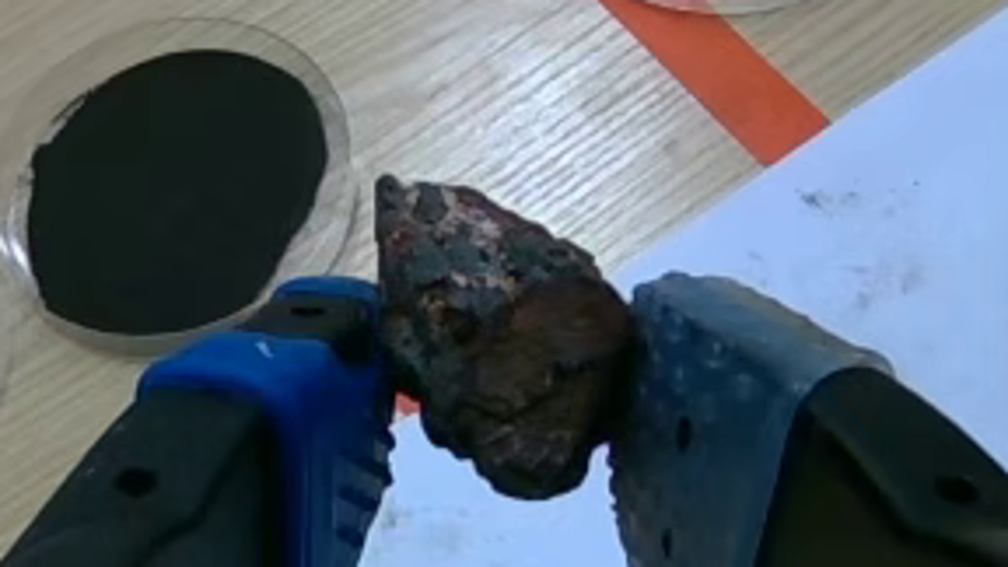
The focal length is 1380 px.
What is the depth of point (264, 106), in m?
0.341
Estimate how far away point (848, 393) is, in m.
0.116
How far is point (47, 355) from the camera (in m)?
0.323
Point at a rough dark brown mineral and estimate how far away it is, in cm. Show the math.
Location: (502, 323)
Edges: (382, 283), (615, 411)
Size in pixels = sqrt((615 - 382)^2 + (411 - 283)^2) = 266 px
Actual size: about 2.9 cm
Depth = focal length * actual size / size in pixels = 1380 * 2.9 / 266 = 15.0 cm
